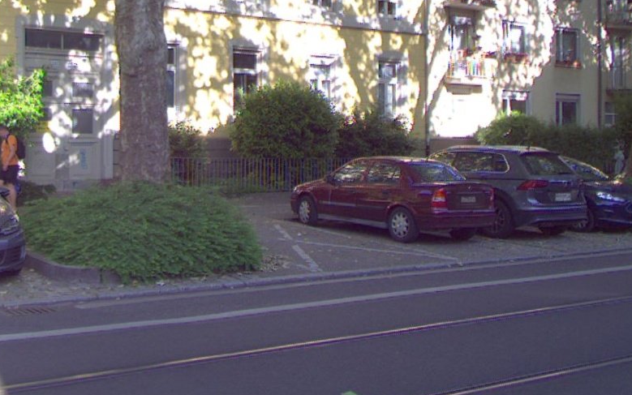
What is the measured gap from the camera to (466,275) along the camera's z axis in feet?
33.0

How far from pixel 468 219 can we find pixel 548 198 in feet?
6.23

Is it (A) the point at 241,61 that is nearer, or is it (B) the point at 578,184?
(B) the point at 578,184

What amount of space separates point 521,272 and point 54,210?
6027 millimetres

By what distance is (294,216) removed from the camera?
16458mm

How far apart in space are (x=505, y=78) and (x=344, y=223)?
19.9 metres

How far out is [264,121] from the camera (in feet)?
71.6

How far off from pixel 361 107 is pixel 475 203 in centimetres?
1154

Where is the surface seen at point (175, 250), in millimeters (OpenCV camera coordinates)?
(-1783, 647, 10043)

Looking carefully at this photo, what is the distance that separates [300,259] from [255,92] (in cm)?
1179

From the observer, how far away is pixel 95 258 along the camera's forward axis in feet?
31.2

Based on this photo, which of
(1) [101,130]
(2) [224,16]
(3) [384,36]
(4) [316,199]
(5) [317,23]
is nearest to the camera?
(4) [316,199]

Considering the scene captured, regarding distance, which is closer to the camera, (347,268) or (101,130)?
(347,268)

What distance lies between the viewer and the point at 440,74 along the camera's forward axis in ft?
102

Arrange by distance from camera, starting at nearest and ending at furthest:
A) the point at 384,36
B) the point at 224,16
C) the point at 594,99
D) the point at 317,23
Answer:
the point at 224,16 < the point at 317,23 < the point at 384,36 < the point at 594,99

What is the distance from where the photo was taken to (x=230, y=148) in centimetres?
2494

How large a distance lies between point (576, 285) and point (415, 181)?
5133 mm

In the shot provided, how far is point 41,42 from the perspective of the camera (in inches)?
976

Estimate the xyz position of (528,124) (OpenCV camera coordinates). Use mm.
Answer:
(7335, -2532, 29443)

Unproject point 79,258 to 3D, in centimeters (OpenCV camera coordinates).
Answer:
(-290, 73, 958)

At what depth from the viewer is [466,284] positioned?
9283 mm

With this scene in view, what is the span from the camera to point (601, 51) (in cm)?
3777

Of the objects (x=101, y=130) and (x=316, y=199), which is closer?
(x=316, y=199)
